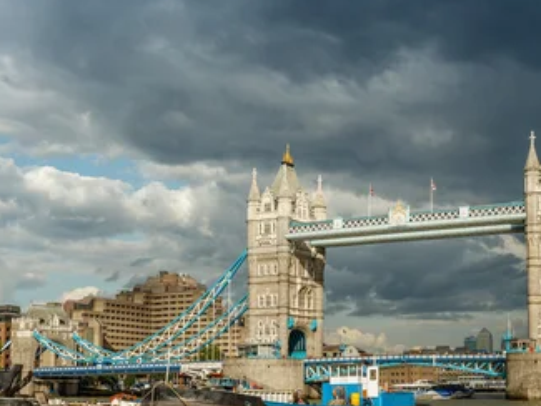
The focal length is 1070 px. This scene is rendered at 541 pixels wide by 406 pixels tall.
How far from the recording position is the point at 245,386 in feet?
230

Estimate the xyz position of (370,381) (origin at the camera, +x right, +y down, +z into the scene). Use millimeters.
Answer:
(5303, 9514, 56921)

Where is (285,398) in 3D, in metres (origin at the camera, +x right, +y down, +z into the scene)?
(0.86, 11.07, 60.85)

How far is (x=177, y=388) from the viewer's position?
1955 inches

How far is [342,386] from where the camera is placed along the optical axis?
5805 centimetres

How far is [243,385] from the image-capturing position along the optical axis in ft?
248

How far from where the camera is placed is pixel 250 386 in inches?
2819

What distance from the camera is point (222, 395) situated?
164ft

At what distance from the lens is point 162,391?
163 ft

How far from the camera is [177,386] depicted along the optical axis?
50093mm

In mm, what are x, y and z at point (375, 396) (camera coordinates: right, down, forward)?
(5507, 10196, 56295)

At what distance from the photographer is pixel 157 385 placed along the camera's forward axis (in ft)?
164
